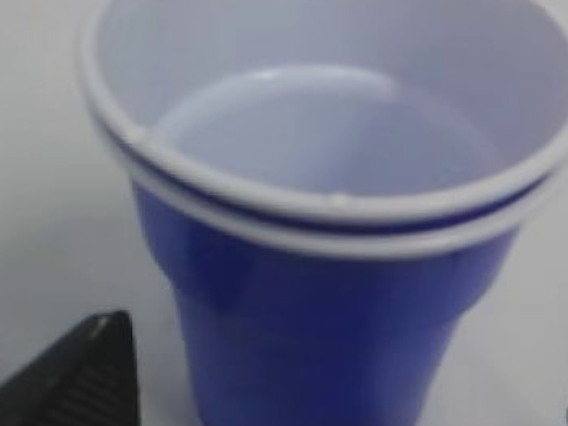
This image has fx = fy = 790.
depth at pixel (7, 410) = 8.7 centimetres
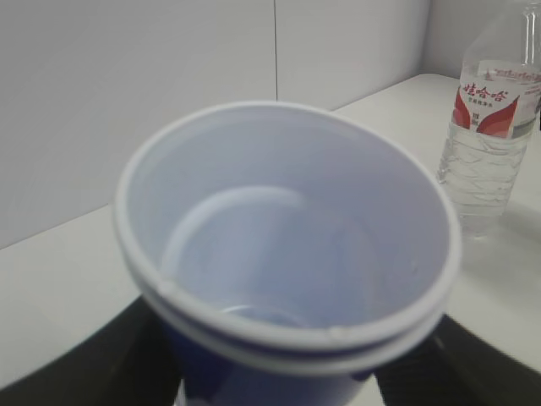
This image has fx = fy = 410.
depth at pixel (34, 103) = 36.9 centimetres
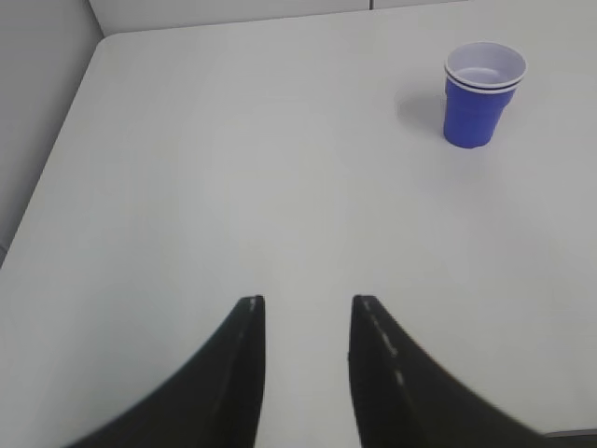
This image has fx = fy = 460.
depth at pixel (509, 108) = 52.0 centimetres
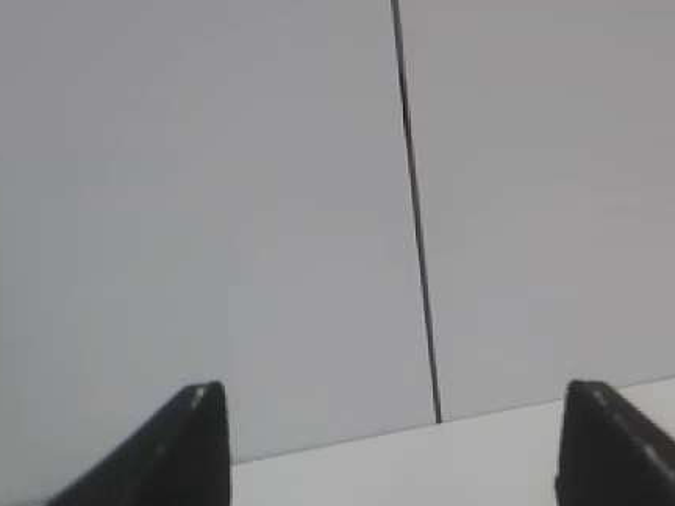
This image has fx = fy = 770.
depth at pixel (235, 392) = 55.1 centimetres
